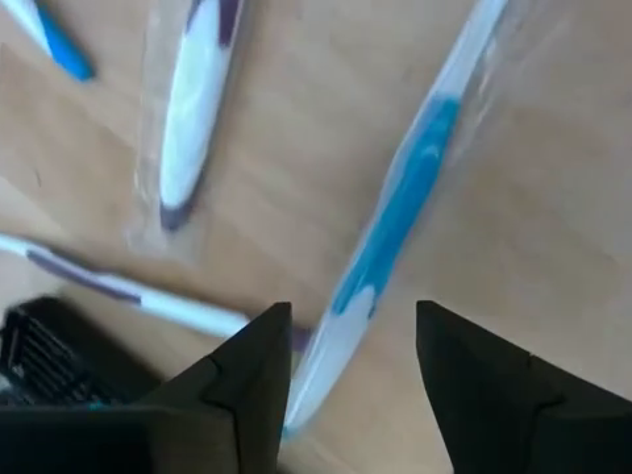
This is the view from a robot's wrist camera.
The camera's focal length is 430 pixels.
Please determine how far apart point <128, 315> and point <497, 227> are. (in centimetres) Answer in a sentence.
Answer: It comes to 13.4 centimetres.
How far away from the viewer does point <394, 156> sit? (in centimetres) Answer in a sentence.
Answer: The camera is 10.8 centimetres from point <394, 156>.
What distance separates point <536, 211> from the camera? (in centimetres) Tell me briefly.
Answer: Estimated at 9.9 centimetres.
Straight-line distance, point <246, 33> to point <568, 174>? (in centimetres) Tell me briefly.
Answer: Somewhere around 8.6 centimetres.
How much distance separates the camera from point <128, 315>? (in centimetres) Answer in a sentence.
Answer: The camera is 16.2 centimetres from point <128, 315>.
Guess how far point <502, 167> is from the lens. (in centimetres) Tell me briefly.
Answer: About 9.9 centimetres.
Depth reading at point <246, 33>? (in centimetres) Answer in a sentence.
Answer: It's 11.2 centimetres away.
